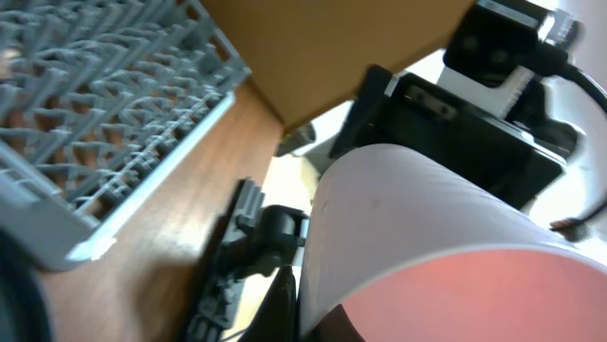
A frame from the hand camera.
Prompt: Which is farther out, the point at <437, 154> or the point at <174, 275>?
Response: point at <174, 275>

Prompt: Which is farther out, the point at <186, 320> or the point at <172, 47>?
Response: point at <172, 47>

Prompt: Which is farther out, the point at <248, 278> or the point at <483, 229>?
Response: point at <248, 278>

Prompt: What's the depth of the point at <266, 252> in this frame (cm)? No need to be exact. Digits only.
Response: 42

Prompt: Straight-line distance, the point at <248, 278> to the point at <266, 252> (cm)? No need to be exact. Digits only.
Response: 15

